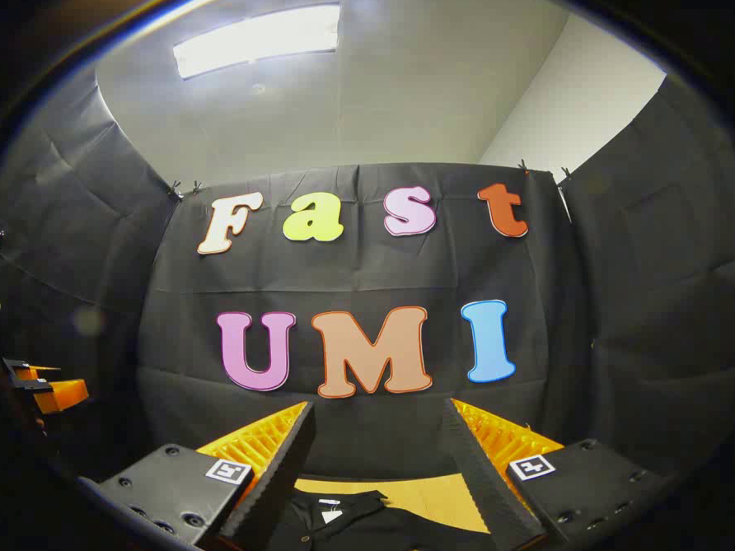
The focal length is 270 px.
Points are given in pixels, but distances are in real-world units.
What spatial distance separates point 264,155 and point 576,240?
2459 millimetres

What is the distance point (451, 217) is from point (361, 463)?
0.991m

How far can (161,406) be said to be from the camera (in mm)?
701

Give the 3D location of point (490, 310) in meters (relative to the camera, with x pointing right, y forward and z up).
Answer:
(0.395, 0.799, -0.119)

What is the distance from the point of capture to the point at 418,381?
729 mm

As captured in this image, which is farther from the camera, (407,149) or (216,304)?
(407,149)

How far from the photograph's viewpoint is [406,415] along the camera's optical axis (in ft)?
2.269

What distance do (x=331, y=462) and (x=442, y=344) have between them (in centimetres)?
55.3

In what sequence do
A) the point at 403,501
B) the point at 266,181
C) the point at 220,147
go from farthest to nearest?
1. the point at 220,147
2. the point at 266,181
3. the point at 403,501

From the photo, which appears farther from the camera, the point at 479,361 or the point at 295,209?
the point at 295,209

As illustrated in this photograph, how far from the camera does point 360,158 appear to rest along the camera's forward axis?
236.9 cm

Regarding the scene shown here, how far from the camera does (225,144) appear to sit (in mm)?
1894

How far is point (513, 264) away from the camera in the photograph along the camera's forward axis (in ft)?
2.805

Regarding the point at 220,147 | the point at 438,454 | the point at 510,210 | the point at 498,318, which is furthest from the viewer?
the point at 220,147

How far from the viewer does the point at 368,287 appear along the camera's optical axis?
851 millimetres

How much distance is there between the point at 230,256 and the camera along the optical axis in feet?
3.058

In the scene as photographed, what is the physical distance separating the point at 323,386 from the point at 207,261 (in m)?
0.697

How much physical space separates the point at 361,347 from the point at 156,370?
84.2 centimetres

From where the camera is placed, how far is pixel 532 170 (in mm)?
1016

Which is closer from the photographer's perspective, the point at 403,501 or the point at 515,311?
the point at 403,501

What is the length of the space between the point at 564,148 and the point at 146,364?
98.85 inches

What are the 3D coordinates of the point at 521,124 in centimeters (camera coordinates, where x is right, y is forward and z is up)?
(119.3, 159.2, 141.5)

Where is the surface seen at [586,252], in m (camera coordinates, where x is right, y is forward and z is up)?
(0.870, 0.826, 0.138)
